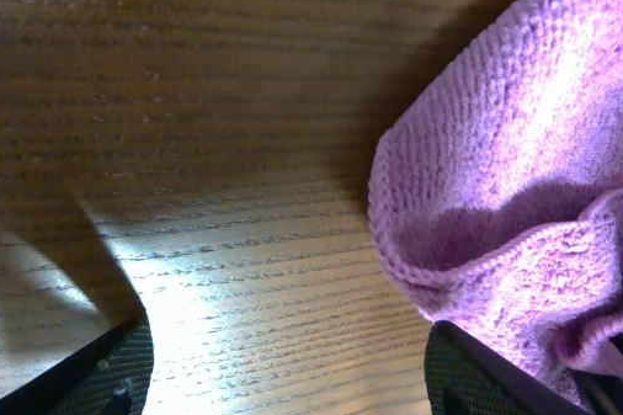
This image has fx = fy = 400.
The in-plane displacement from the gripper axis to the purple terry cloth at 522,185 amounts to 2.6 inches right and 1.1 inches up.
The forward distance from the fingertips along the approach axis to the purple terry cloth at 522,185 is 1.1 inches.
